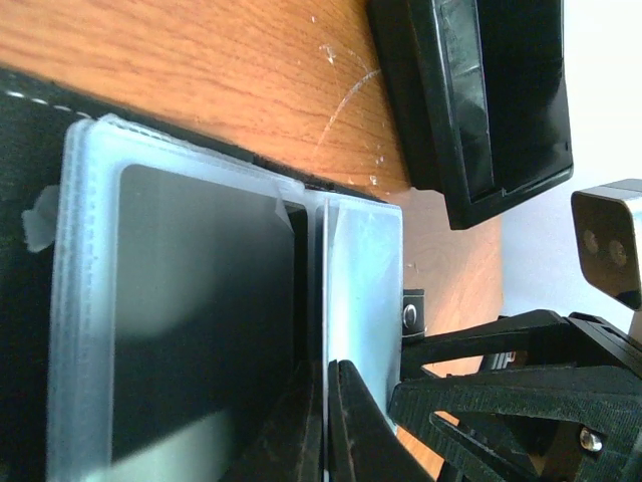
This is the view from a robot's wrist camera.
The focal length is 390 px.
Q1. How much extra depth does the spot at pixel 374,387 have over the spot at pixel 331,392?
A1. Approximately 6.0 centimeters

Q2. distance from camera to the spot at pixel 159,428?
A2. Approximately 7.2 centimeters

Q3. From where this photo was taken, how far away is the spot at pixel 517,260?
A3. Approximately 65.5 centimeters

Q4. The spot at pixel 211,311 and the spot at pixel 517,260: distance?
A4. Approximately 67.5 centimeters

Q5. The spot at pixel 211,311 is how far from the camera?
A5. Approximately 8.3 centimeters

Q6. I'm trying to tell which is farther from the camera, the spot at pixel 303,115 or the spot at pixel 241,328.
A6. The spot at pixel 303,115

